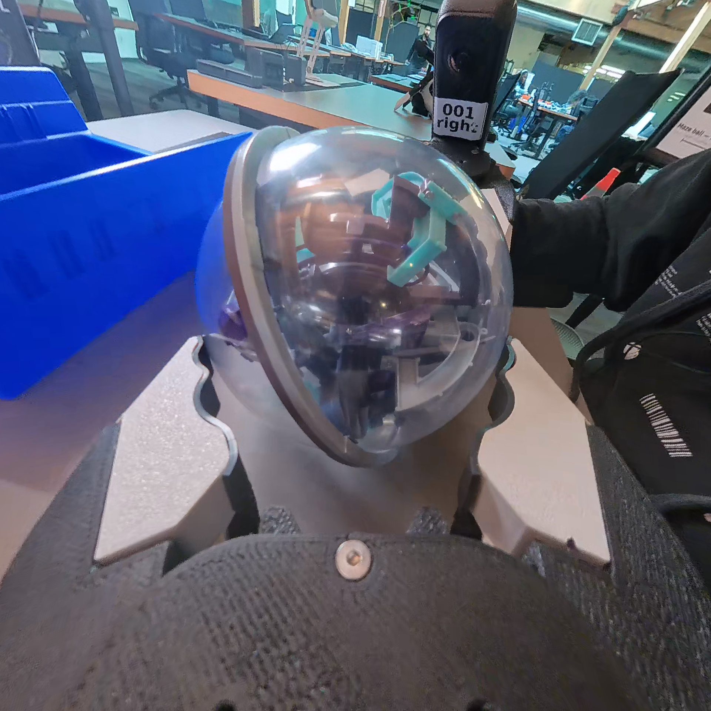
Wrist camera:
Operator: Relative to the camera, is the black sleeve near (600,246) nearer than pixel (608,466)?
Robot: Nope.
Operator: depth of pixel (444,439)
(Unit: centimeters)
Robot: About 21.2 centimeters.
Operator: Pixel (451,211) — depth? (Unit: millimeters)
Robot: About 113 millimeters.
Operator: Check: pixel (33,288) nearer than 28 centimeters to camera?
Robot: Yep.
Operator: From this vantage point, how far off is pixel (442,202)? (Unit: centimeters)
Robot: About 11.3 centimeters.
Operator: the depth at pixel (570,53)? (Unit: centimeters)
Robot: About 491.1 centimeters.
